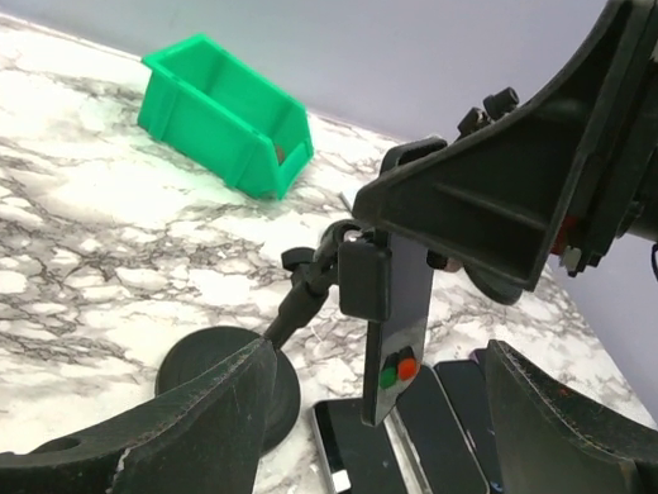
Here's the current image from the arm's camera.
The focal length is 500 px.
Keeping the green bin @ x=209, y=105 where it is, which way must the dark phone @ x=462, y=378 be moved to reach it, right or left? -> Left.
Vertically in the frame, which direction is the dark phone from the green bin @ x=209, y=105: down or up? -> Down.
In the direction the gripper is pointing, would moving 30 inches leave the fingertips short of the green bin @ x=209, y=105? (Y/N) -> N.
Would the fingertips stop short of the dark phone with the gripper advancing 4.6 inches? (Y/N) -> Y.
